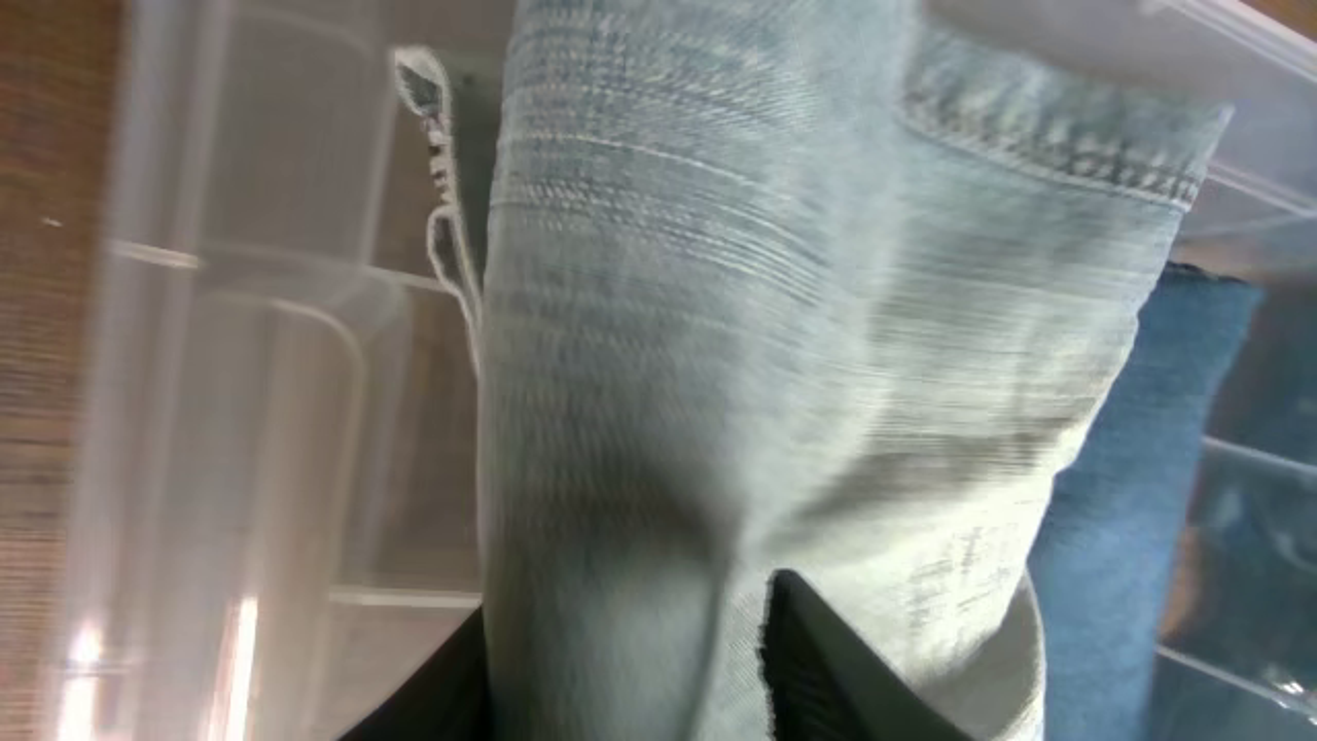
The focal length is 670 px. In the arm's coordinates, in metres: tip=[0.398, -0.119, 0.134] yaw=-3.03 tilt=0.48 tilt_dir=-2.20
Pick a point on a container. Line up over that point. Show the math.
Container: at (272, 583)
Where the gripper would land: (519, 427)
Error right in the picture ≈ -0.079 m
Error up in the picture ≈ -0.046 m
Picture right, in the arm's axes = (cos(yaw), sin(yaw)) = (cos(-3.03), sin(-3.03)) = (-0.994, -0.111)
Picture up, in the arm's axes = (-sin(yaw), cos(yaw)) = (0.111, -0.994)
Move = error right · picture right + error up · picture up = -0.079 · (-0.994, -0.111) + (-0.046) · (0.111, -0.994) = (0.073, 0.054) m
Goal = tip + move = (0.398, -0.119) + (0.073, 0.054) = (0.471, -0.065) m
Length of the move = √(0.073² + 0.054²) = 0.091 m
Already lined up (within 0.02 m)? 0.091 ≥ 0.02, so no
